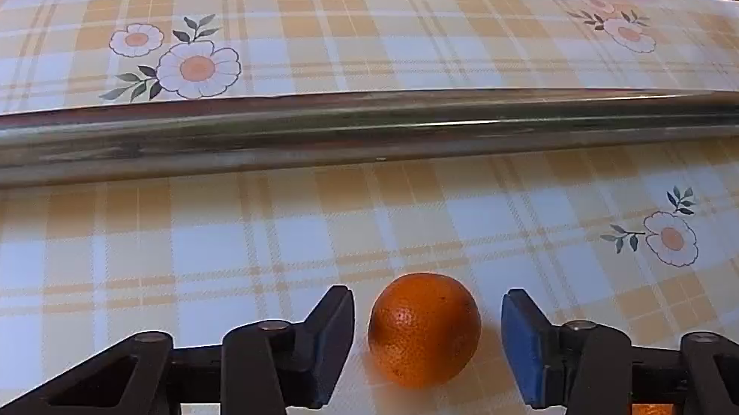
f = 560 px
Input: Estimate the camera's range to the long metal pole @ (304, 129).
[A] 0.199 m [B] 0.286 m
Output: A
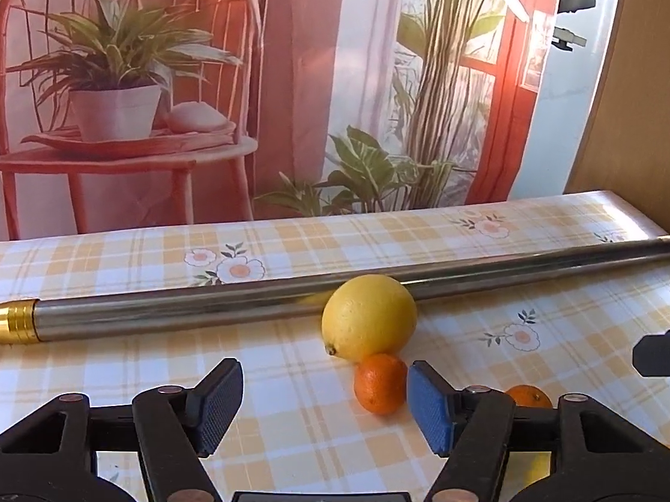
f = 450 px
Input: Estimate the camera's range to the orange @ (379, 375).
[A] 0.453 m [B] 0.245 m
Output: B
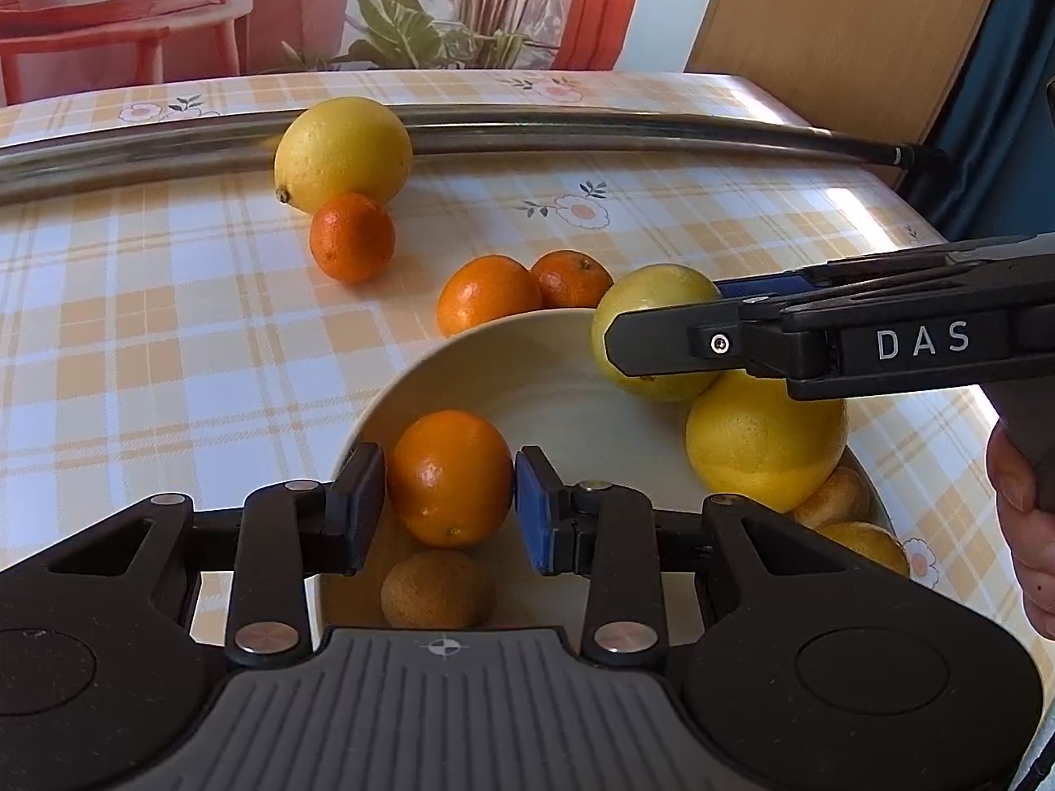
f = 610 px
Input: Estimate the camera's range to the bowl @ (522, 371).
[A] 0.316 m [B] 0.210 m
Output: B
